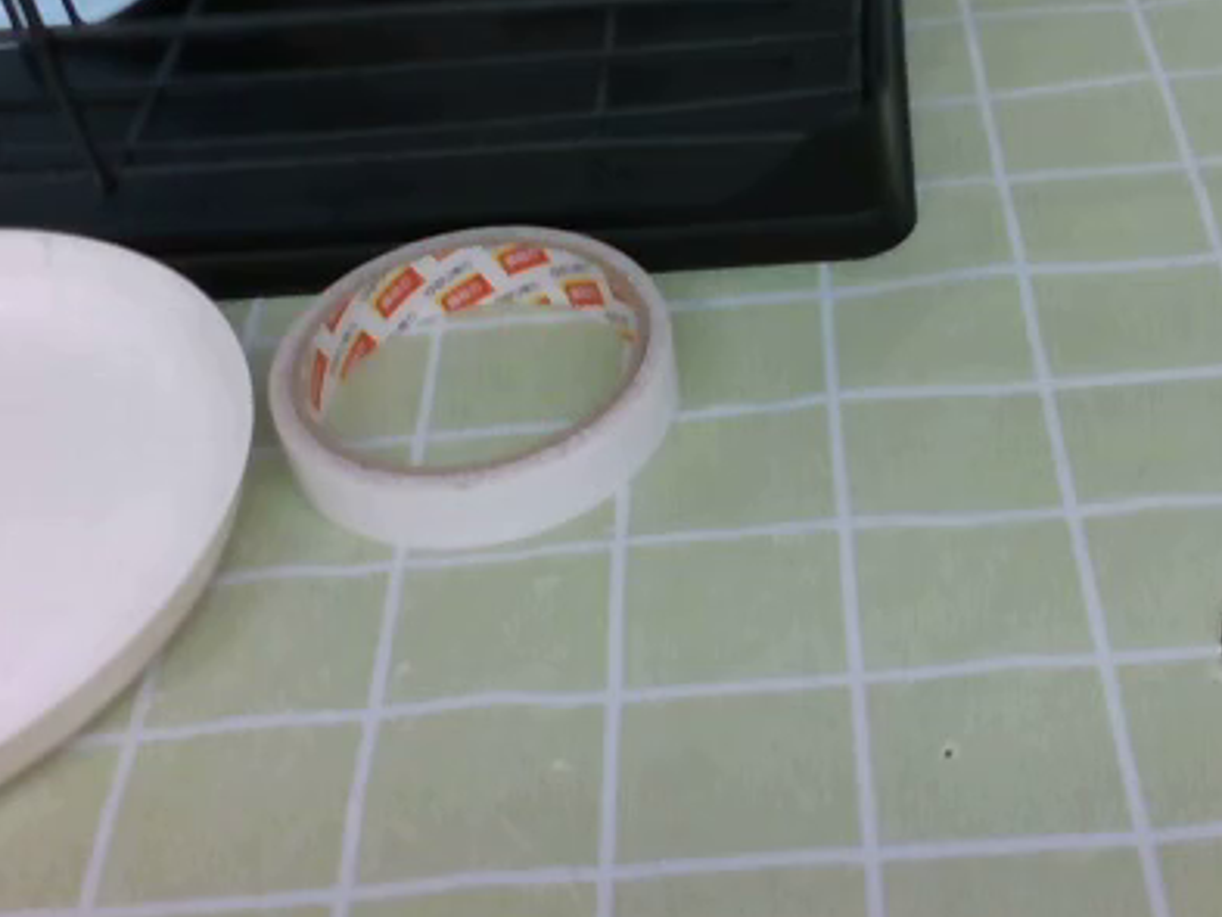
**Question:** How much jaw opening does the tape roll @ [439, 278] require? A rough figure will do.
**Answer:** About 9 centimeters

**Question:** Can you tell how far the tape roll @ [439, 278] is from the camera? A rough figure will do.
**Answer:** About 46 centimeters

